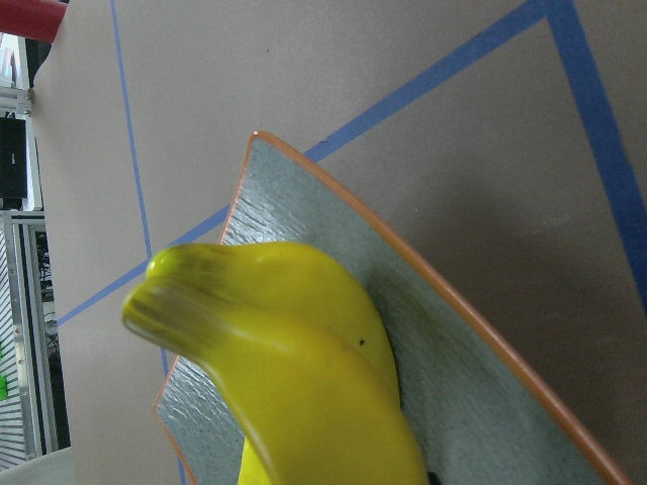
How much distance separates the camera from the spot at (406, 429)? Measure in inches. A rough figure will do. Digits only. 5
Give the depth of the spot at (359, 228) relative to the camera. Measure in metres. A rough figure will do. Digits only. 0.18
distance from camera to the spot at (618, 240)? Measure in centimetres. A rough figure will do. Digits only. 16
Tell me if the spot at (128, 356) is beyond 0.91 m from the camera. No
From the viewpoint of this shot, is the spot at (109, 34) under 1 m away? Yes
